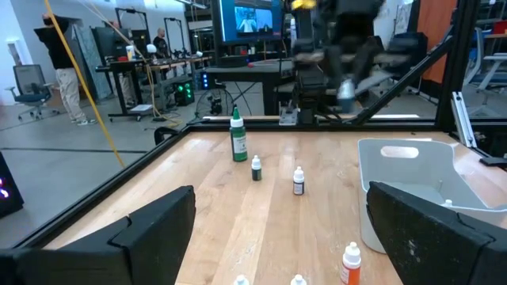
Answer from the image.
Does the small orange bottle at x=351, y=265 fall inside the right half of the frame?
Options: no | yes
yes

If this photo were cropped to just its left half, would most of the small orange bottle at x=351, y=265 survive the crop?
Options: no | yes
no

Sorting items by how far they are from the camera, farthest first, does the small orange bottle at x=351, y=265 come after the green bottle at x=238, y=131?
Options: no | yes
yes

